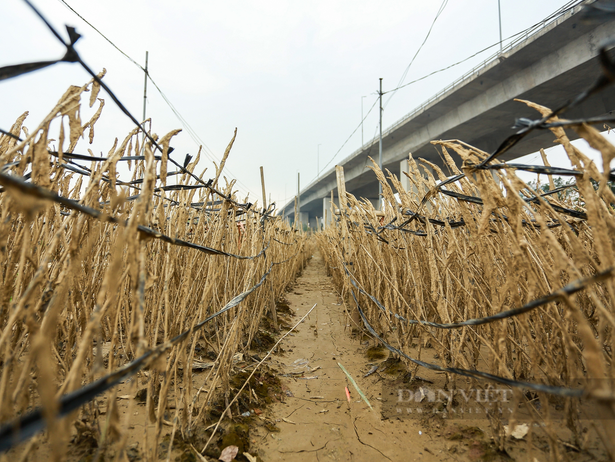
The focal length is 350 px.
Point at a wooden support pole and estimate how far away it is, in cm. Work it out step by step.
Location: (263, 191)
Edge pixels: (261, 166), (264, 212)
Size in pixels = sqrt((264 - 261)^2 + (212 - 166)^2) = 46 px
True size: about 56.8 cm
Distance = focal length * true size / size in pixels = 350 * 56.8 / 46 = 432.2 cm
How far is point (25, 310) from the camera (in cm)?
168.1
